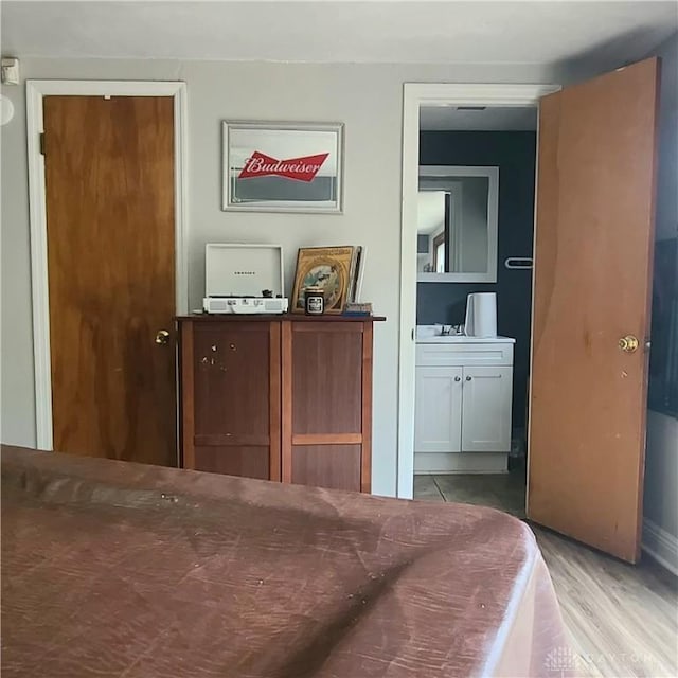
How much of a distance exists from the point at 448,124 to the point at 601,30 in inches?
57.8

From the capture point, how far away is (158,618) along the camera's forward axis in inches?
28.4

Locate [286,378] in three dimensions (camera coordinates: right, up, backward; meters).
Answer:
(-0.21, -0.16, -2.45)

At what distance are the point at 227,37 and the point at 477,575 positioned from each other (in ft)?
8.12

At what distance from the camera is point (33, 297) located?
9.32 feet

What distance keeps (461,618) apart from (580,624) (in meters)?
1.66

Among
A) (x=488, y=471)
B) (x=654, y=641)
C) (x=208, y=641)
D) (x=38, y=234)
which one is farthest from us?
(x=488, y=471)

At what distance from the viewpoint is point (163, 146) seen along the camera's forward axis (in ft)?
9.26

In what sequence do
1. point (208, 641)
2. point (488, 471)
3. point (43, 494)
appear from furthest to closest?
point (488, 471) → point (43, 494) → point (208, 641)

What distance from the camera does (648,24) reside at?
2.42 metres

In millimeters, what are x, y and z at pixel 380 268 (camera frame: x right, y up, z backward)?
(202, 340, -2904)

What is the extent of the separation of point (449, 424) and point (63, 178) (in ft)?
8.19

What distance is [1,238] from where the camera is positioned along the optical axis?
9.29ft

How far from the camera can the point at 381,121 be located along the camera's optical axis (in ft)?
9.39

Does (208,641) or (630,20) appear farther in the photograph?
(630,20)

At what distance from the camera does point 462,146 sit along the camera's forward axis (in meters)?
4.07

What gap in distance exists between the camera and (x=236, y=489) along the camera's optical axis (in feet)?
3.66

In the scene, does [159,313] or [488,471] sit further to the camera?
[488,471]

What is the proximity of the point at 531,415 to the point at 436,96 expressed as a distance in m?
1.59

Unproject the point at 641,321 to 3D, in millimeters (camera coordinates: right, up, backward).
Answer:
(1219, 70, -2424)

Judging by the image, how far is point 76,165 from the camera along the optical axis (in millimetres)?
2812

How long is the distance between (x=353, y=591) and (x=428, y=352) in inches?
113

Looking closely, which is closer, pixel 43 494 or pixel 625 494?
pixel 43 494
